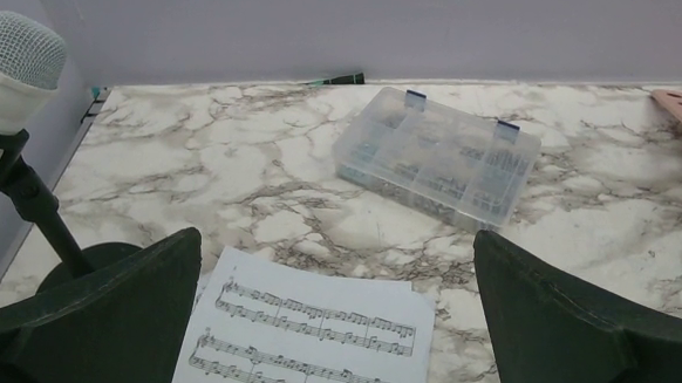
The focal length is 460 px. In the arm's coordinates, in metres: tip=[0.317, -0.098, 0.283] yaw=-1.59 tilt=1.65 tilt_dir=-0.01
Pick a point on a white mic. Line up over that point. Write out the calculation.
White mic: at (21, 54)
Going straight down, the gripper lands: below the picture
Gap right in the picture ~ -0.186 m
Gap up in the picture ~ 0.143 m
Picture right, in the arm's axes = (cos(yaw), sin(yaw)) = (cos(-1.59), sin(-1.59)) = (-0.019, -1.000)
Picture up, in the arm's axes = (-sin(yaw), cos(yaw)) = (1.000, -0.019)
Move = gap right * picture right + gap up * picture up = -0.186 * (-0.019, -1.000) + 0.143 * (1.000, -0.019) = (0.147, 0.183) m
Goal = tip + move = (0.317, -0.098) + (0.147, 0.183) = (0.464, 0.085) m
Length of the move = sqrt(0.147**2 + 0.183**2) = 0.235 m
Lined up before the move (within 0.02 m)? 0.235 >= 0.02, so no
